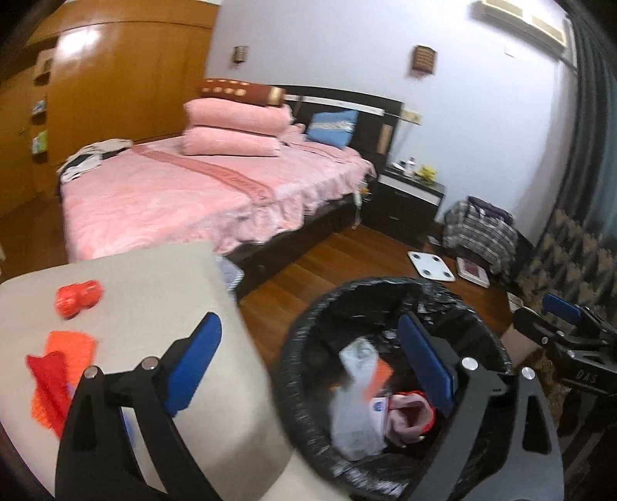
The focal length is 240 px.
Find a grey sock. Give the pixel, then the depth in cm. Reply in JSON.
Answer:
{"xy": [355, 409], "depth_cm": 27.9}

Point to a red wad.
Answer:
(79, 297)

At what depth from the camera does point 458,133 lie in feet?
4.79

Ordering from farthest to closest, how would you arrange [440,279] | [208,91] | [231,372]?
[440,279] → [208,91] → [231,372]

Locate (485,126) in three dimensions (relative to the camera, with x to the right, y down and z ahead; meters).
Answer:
(1.398, -1.012, 1.307)

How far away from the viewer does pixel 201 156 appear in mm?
1182

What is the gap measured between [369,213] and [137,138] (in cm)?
302.5

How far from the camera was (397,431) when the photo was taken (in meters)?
0.27

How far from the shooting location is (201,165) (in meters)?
1.01

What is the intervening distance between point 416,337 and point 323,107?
7.503 ft

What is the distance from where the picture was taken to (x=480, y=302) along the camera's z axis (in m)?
1.22

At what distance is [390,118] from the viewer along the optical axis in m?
1.67

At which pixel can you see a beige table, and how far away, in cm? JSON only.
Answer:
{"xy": [154, 293], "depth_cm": 29.9}

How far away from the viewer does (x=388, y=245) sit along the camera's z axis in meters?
1.64

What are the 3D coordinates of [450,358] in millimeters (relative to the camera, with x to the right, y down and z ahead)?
(52, 39, 71)

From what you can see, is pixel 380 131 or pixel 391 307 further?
pixel 380 131

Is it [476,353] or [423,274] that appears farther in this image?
[423,274]

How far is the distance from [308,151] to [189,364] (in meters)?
1.78

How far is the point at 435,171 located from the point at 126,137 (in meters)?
3.48

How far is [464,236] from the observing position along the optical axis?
1489 millimetres

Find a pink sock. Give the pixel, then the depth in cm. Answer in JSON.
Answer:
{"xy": [405, 420], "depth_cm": 28.7}

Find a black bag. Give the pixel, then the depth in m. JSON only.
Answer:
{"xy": [386, 287], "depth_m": 0.376}
